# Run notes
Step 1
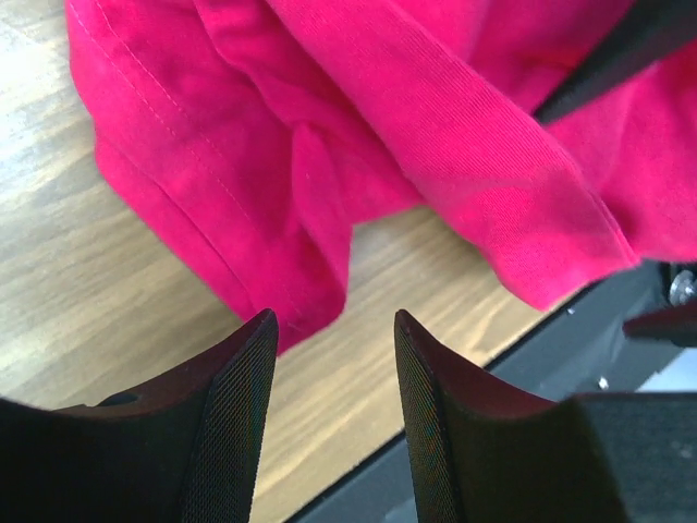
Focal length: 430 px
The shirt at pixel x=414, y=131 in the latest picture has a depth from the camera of 11.3 centimeters.
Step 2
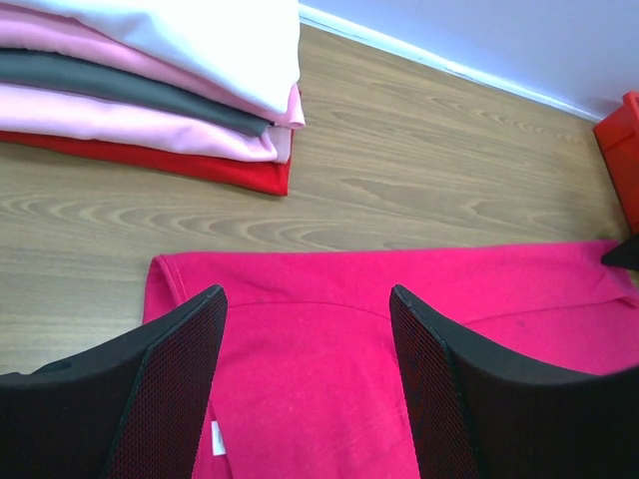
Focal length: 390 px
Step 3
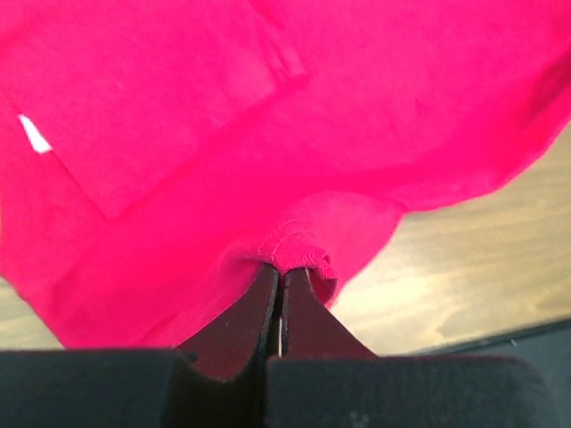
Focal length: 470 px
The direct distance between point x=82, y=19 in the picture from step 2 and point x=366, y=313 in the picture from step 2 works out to 33.1 centimeters.
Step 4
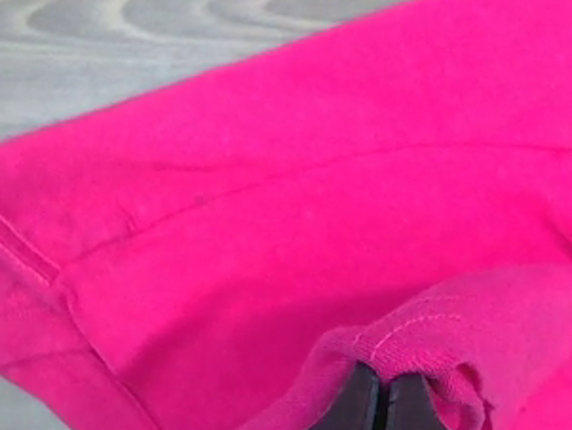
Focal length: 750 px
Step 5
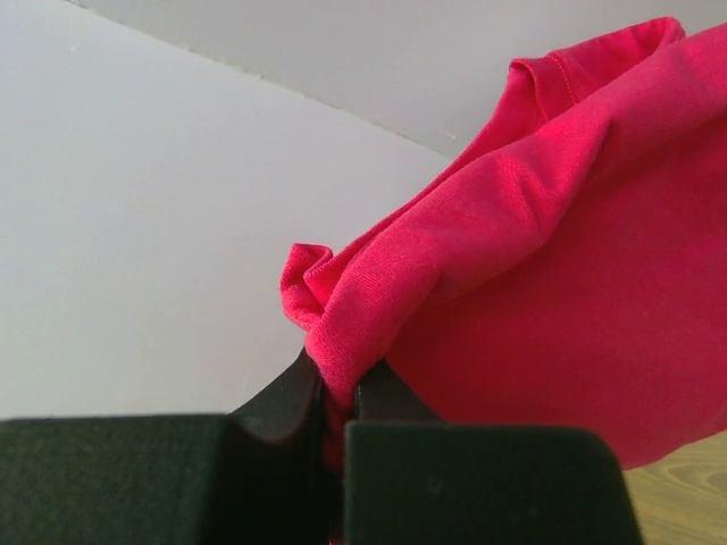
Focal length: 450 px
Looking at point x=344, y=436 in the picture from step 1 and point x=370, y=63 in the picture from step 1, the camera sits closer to point x=370, y=63 in the picture from step 1.
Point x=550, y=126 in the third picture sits 41.7 centimeters from the camera.
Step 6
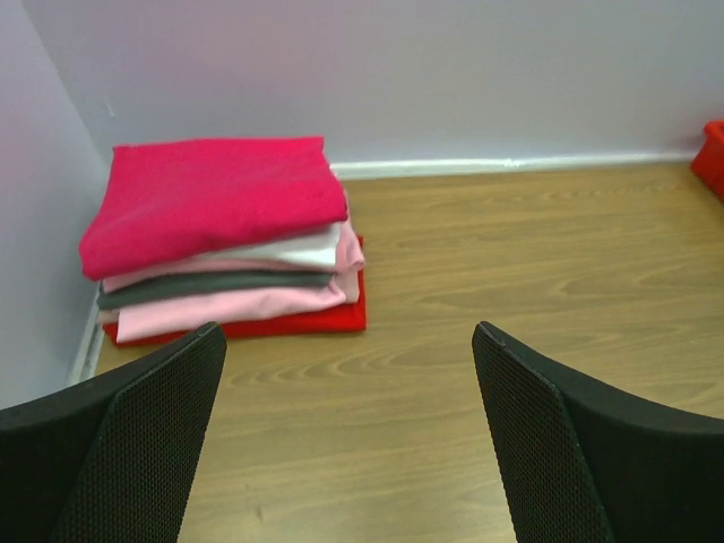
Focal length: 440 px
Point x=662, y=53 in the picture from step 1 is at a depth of 10.9 centimeters.
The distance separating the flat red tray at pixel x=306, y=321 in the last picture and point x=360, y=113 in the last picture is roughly 32.6 centimeters.
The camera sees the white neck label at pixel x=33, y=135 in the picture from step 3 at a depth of 30.5 centimeters.
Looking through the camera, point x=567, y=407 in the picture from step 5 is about 15.6 centimeters away.
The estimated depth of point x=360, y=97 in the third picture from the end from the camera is 30.9 centimeters.
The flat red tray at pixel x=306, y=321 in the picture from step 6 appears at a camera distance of 48.4 centimeters.
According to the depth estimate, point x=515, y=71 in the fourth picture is 30.8 centimeters from the camera.
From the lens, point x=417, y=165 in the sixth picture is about 69.9 centimeters away.
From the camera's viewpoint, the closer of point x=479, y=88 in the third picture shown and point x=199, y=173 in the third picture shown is point x=199, y=173 in the third picture shown.
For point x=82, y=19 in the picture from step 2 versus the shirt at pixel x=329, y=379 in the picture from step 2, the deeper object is the shirt at pixel x=329, y=379 in the picture from step 2.
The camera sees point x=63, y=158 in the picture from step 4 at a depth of 30.2 centimeters.
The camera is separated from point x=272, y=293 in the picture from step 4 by 30.4 centimeters.
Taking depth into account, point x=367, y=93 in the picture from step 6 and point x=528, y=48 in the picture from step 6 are 22.3 centimeters apart.
